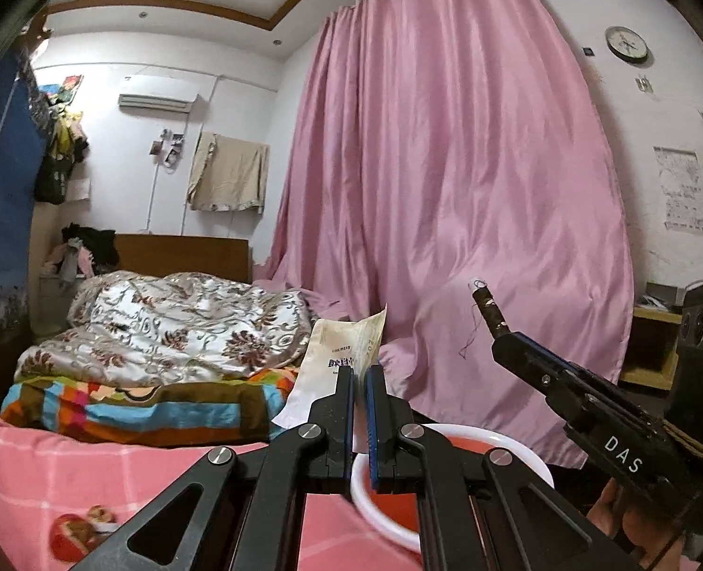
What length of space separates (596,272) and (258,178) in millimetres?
2745

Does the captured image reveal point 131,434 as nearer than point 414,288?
Yes

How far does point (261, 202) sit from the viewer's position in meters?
2.596

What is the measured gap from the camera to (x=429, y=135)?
1.005 m

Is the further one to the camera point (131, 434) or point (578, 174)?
point (578, 174)

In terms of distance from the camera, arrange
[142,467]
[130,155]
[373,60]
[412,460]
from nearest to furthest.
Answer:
[412,460]
[142,467]
[373,60]
[130,155]

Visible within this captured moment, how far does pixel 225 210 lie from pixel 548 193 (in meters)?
2.584

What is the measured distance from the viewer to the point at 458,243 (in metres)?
0.795

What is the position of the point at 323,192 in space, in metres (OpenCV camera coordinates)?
(-0.159, -0.524, 1.564)

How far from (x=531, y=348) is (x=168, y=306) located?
1270mm

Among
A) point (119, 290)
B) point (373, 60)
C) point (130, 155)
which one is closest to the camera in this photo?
point (119, 290)

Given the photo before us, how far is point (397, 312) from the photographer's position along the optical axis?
1.166 meters

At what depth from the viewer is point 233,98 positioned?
2.414 meters

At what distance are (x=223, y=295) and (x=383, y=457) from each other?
1.636 meters

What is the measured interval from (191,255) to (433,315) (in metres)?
2.284

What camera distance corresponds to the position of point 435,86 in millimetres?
1004

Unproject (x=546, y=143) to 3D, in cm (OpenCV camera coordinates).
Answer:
(56.5, -42.7, 62.7)

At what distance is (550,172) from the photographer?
1.991 ft

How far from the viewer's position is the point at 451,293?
2.259 feet

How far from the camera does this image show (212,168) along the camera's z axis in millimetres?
2309

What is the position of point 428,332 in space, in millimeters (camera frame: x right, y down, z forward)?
(203, 122, 741)

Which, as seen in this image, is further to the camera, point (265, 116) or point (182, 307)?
point (265, 116)

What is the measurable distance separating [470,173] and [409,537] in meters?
0.944
